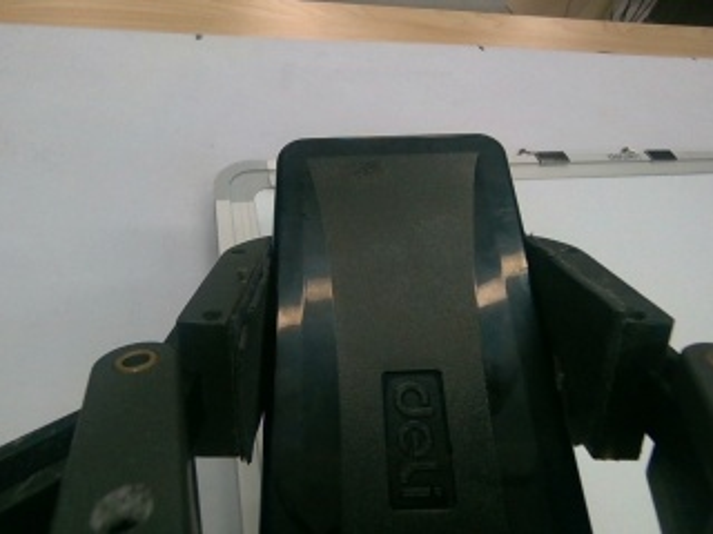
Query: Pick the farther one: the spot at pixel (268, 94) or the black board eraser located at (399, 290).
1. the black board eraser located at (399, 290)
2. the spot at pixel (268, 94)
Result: 2. the spot at pixel (268, 94)
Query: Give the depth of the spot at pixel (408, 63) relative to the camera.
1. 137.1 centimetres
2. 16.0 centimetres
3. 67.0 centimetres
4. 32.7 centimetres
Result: 4. 32.7 centimetres
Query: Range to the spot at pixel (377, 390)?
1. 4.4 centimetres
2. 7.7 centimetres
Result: 2. 7.7 centimetres
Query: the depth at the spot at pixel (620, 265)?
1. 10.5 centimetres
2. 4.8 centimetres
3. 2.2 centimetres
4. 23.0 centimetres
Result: 4. 23.0 centimetres
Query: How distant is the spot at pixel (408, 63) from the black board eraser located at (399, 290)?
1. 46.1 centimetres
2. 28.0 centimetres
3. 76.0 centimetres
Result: 2. 28.0 centimetres
